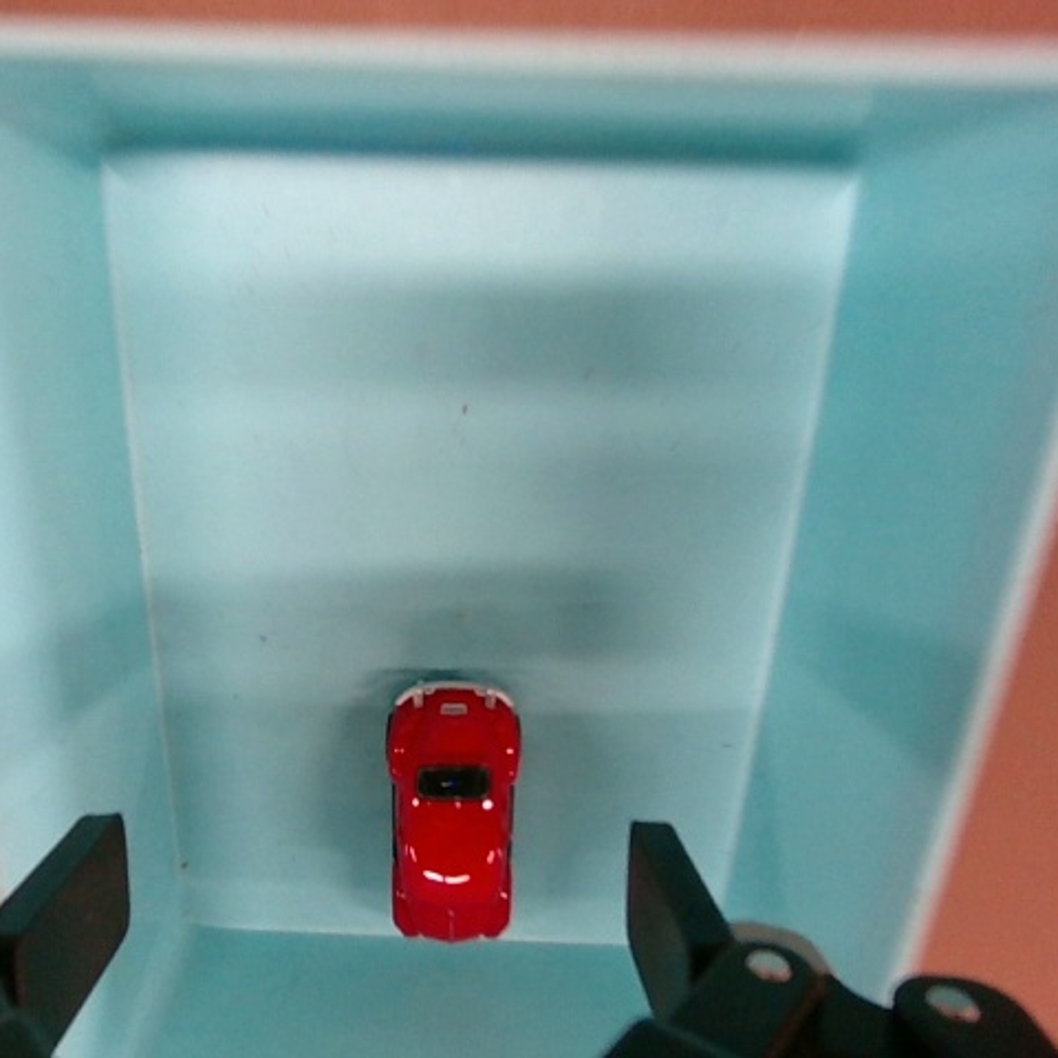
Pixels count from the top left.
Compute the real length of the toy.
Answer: 8.8 cm
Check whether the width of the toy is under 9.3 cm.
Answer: yep
